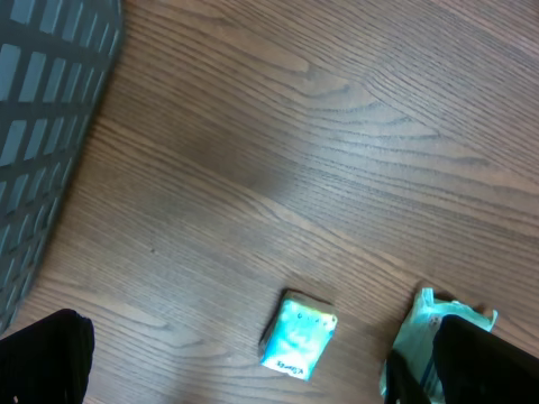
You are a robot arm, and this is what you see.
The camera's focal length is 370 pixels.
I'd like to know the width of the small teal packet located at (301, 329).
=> 5.4 centimetres
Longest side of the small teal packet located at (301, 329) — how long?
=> 7.6 centimetres
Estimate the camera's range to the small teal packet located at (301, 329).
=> 33.7 centimetres
